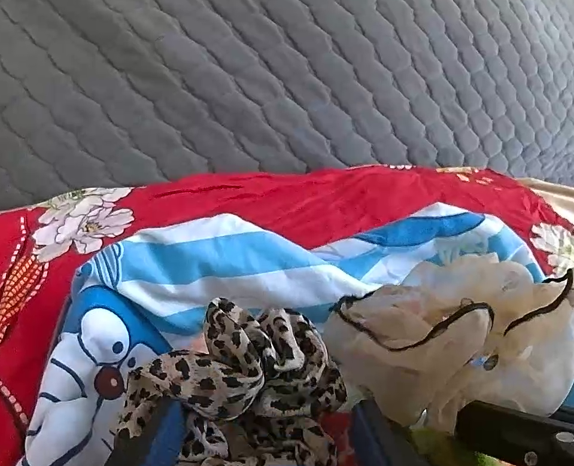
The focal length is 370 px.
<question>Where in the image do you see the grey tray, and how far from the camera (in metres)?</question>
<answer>I can't find the grey tray in this picture.</answer>
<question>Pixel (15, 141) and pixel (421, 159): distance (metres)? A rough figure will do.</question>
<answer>0.59 m</answer>
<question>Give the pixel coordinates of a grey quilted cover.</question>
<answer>(186, 49)</answer>
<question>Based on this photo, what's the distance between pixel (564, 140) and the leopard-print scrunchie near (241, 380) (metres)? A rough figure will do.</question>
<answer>0.92 m</answer>
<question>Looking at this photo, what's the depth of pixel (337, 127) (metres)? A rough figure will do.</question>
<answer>0.51 m</answer>
